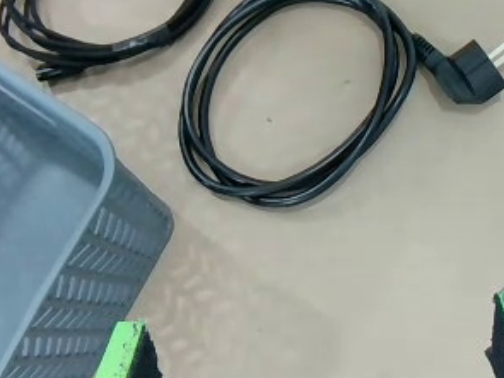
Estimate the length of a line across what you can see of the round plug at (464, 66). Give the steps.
Actual size ≈ 3.6 cm
Endpoints: (463, 103), (465, 45)
Size in pixels = √((465 − 463)² + (103 − 45)²) = 58 px
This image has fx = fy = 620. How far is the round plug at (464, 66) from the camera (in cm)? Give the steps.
Distance from the camera = focal length × actual size / size in pixels = 620 × 3.6 / 58 = 38.5 cm
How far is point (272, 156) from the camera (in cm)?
39.0
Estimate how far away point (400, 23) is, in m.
0.397
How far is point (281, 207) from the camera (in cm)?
38.0
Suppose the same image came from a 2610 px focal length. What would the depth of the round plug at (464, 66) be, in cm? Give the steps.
Distance from the camera = focal length × actual size / size in pixels = 2610 × 3.6 / 58 = 162.0 cm
